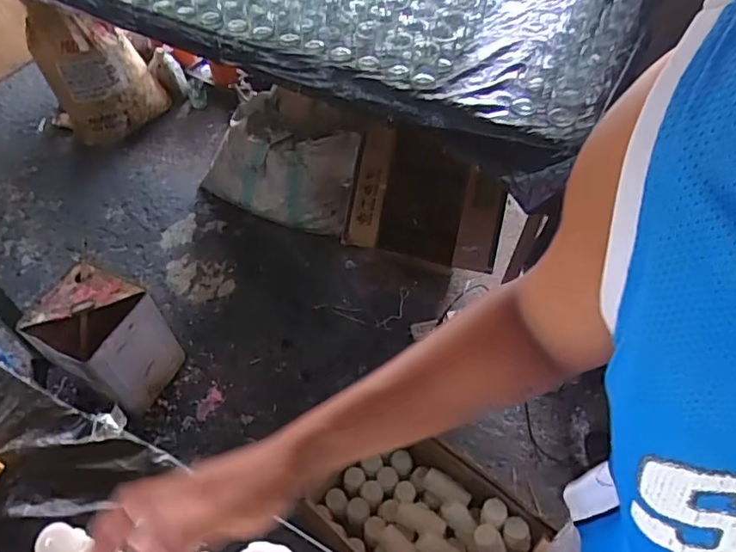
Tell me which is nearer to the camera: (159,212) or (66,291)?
(66,291)

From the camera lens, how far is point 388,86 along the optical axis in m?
1.187

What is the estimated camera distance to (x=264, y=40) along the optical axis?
1281 millimetres

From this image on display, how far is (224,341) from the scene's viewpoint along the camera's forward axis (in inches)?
62.09

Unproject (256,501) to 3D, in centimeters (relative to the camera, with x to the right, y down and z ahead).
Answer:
(-7.8, 15.8, 38.3)

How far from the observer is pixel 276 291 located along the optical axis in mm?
1697

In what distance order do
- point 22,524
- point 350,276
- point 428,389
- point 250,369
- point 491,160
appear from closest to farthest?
point 428,389, point 22,524, point 491,160, point 250,369, point 350,276

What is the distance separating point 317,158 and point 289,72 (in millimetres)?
460

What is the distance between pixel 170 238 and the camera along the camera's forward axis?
1.764m

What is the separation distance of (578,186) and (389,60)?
0.984m

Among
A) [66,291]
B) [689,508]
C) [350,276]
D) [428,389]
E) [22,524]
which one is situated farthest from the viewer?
[350,276]

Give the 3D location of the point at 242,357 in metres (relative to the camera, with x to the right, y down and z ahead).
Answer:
(-0.358, 0.231, 1.552)

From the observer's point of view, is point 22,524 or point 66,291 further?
point 66,291

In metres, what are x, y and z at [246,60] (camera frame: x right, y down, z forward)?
(-0.279, -0.493, 1.254)

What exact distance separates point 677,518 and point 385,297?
1376 millimetres

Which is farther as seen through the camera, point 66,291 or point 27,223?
point 27,223

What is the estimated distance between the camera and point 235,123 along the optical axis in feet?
5.671

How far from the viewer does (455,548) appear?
114.4cm

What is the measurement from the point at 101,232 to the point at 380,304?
0.948 meters

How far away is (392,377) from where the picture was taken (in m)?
0.450

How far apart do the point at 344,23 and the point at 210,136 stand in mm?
949

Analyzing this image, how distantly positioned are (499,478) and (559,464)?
15.4 cm

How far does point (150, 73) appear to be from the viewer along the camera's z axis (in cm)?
195.6
